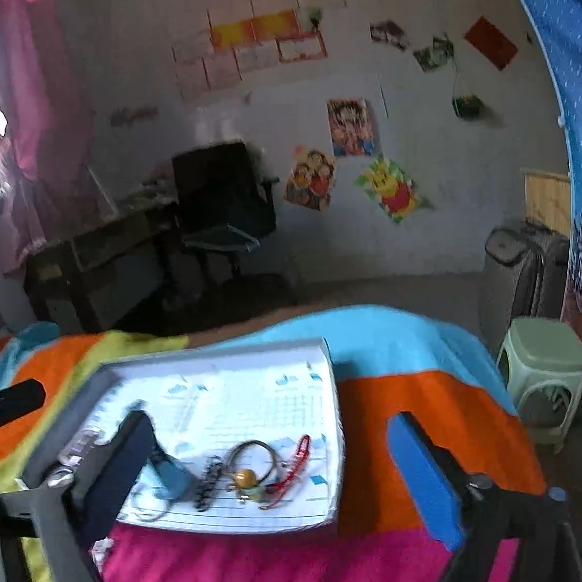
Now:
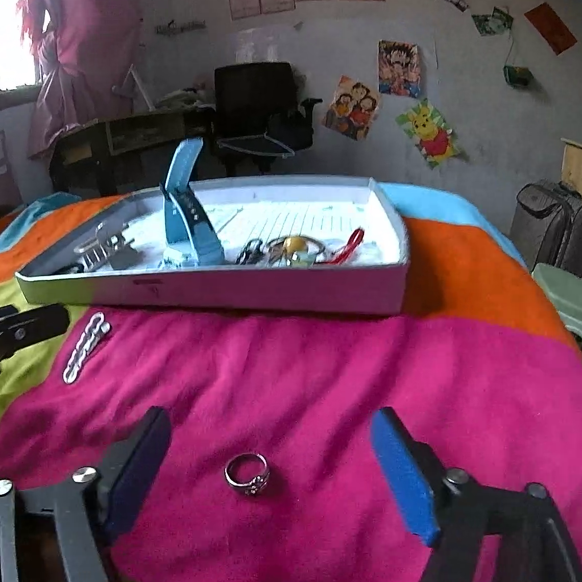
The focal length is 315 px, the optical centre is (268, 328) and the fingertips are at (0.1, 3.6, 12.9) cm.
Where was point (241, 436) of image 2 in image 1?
out of view
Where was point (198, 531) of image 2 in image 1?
out of view
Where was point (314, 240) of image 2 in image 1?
[267, 444]
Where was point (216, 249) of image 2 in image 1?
[181, 477]
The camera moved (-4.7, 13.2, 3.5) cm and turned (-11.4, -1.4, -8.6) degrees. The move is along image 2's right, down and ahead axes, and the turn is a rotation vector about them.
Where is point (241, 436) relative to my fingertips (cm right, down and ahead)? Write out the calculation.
Same point in image 1: out of view, so can't triangulate
Depth ≈ 15.1 cm
Right of the camera ≈ -1.4 cm
Down from the camera ≈ 5.4 cm
Offset = (right, down, depth) - fingertips = (-1.4, 5.4, 15.1) - (0.1, 3.6, 12.9) = (-1.5, 1.8, 2.2) cm
Is that point where the fingertips would close? no
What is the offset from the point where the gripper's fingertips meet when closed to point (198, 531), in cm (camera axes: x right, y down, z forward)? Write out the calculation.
Same point in image 1: out of view, so can't triangulate
Depth ≈ 11.3 cm
Right of the camera ≈ -3.0 cm
Down from the camera ≈ 8.8 cm
Offset = (right, down, depth) - fingertips = (-3.0, 8.8, 11.3) - (0.1, 3.6, 12.9) = (-3.1, 5.2, -1.6) cm
Is that point where the fingertips would close? no
